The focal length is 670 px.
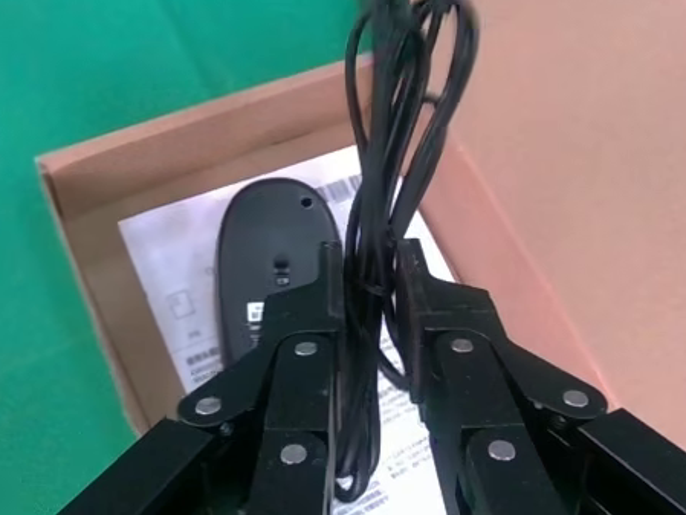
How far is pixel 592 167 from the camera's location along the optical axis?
1.039ft

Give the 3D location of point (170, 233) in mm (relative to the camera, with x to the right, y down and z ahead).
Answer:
(-82, -12, 315)

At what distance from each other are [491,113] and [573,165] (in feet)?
0.151

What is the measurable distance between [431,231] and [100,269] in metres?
0.157

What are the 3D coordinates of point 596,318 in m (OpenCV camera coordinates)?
(0.109, 0.026, 0.288)

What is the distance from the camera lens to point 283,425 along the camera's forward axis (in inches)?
3.69

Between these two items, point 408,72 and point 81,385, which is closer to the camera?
point 408,72

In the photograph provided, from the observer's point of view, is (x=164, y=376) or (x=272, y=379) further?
(x=164, y=376)

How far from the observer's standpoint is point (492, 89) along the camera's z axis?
315mm

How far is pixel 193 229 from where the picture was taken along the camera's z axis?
31.8cm

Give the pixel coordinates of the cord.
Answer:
[385, 158]

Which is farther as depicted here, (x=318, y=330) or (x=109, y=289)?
(x=109, y=289)

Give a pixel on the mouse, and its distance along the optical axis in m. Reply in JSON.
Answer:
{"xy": [266, 251], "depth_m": 0.296}

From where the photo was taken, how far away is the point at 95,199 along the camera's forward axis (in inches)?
11.97

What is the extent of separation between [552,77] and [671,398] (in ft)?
0.523

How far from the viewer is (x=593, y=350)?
28.1 centimetres

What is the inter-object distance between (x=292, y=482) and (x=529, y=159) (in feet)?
0.828

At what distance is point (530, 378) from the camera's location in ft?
0.355

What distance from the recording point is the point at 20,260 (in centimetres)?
30.2
